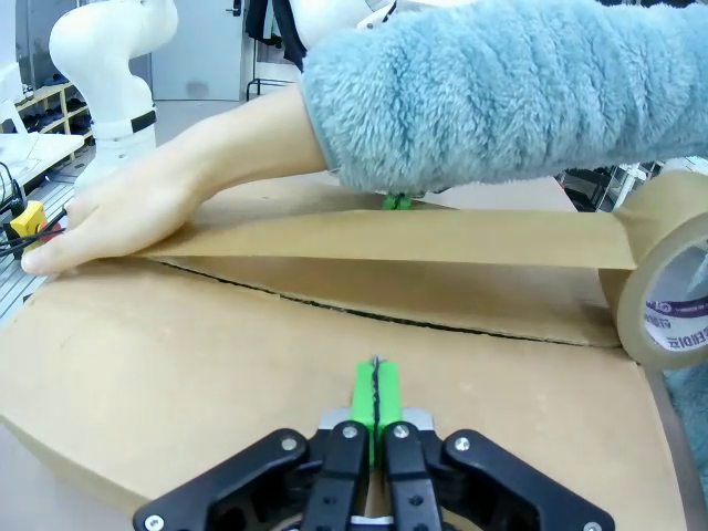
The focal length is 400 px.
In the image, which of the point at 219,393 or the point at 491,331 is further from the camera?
the point at 491,331

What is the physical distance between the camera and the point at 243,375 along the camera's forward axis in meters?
0.154

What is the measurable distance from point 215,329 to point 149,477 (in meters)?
0.076

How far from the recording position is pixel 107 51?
40.4cm

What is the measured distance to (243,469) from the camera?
0.273 feet

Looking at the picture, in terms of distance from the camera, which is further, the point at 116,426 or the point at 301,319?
the point at 301,319

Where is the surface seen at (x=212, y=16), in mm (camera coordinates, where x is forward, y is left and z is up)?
(3085, 1379, 2508)

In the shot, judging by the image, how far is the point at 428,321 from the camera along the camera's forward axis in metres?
0.197

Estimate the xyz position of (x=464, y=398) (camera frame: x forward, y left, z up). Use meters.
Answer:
(0.160, -0.047, -0.054)

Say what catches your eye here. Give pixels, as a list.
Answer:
- brown tape roll (669, 300)

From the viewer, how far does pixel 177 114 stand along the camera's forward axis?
3.258m

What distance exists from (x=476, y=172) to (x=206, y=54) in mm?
4103

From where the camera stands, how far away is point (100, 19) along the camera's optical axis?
0.365 metres

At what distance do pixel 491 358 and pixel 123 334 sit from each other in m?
0.173

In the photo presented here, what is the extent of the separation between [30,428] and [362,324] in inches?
6.34

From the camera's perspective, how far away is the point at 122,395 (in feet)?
0.440

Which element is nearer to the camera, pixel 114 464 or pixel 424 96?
pixel 114 464

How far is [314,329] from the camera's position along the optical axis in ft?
0.612
